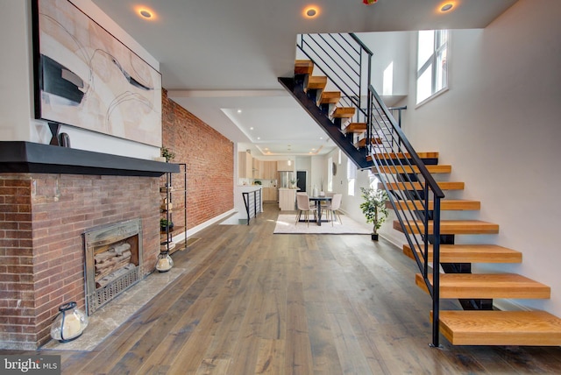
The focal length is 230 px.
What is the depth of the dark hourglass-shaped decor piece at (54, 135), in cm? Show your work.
Edges: (53, 122), (54, 145)
True span ≈ 16.5 cm
Apparent span = √((54 - 53)² + (145 - 122)²) = 23 px
Depth = focal length · true span / apparent span = 230 · 16.5 / 23 = 165.0 cm
